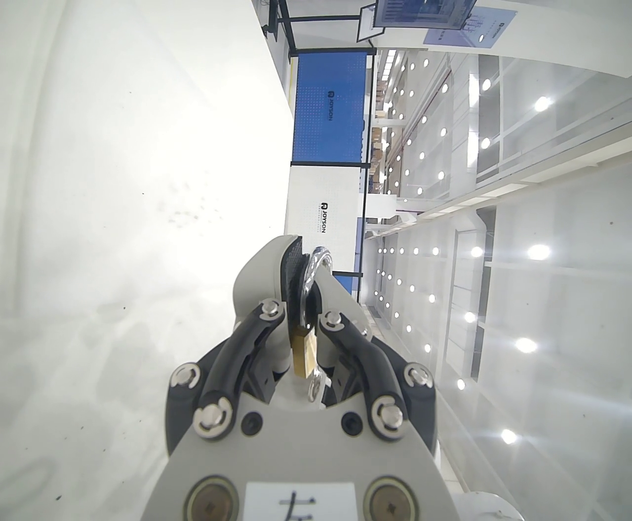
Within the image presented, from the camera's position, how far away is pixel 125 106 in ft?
0.494

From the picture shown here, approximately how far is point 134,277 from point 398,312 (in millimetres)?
10968

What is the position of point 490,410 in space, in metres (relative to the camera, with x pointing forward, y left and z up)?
(6.798, -5.583, -4.597)

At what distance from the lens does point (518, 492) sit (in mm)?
5635

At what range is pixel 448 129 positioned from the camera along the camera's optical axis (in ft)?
23.590

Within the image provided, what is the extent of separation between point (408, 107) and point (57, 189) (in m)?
10.603

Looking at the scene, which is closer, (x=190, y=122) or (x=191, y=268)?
(x=190, y=122)

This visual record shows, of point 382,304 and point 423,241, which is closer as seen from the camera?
point 423,241

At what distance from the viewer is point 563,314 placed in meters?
5.363

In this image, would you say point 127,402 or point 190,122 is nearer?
point 127,402

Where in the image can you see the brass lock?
[303, 353]

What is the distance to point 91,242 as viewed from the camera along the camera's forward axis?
143 millimetres

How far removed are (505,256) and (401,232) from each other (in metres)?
4.142

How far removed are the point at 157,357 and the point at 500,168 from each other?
27.003 ft

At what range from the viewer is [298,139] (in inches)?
122.50

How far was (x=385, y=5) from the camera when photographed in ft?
5.922

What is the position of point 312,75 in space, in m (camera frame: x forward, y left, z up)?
(3.032, -0.059, 2.444)

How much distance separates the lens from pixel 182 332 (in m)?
0.260
